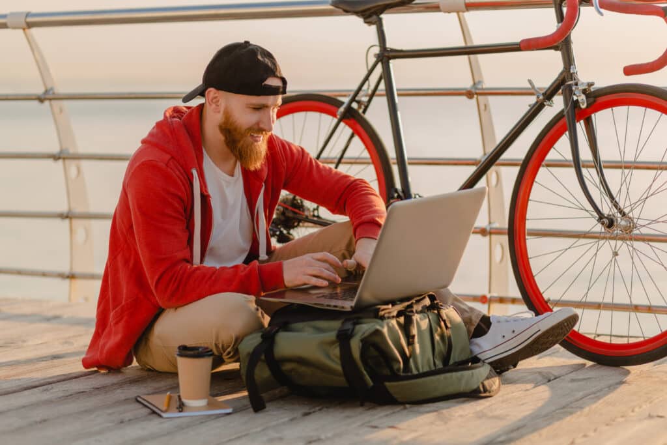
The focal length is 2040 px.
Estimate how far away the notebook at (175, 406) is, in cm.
503.6
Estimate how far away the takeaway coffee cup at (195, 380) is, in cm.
501.4
